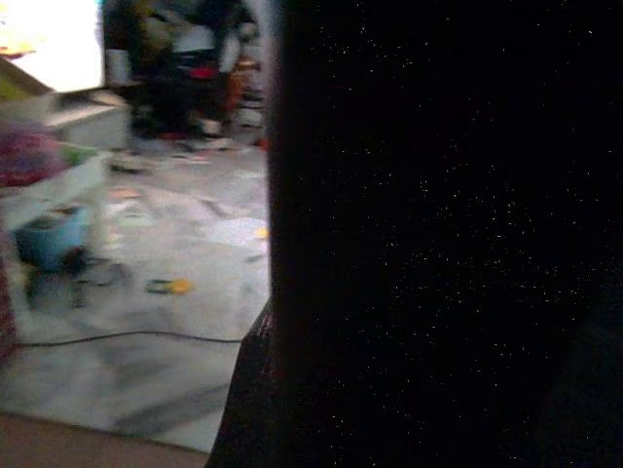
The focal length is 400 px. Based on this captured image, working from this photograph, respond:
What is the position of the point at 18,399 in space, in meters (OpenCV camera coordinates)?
(-0.643, 0.368, 0.865)

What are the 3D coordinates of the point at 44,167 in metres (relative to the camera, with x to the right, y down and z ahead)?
(-0.639, -0.150, 0.939)

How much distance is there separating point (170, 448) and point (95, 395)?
221 mm

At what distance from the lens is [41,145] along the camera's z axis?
92.4 cm

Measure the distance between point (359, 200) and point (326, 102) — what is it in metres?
0.013

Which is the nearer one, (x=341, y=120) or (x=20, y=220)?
(x=341, y=120)

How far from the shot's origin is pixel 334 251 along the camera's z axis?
54 millimetres

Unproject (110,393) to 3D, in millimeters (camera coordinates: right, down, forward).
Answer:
(-470, 378, 916)

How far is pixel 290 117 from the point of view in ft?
0.160

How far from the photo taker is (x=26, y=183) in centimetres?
93.8

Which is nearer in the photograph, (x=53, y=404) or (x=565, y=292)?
(x=565, y=292)

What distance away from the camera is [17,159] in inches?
36.12

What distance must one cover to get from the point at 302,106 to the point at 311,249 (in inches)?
0.73

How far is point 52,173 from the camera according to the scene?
96.5 centimetres

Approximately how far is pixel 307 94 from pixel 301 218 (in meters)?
0.016

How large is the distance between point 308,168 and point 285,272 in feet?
0.049

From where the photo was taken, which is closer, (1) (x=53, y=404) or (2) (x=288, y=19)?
(2) (x=288, y=19)

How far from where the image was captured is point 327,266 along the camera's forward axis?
0.055 m

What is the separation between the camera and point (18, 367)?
3.031ft

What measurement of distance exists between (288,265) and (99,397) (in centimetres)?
104.6

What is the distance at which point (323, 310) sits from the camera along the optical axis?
2.25 inches
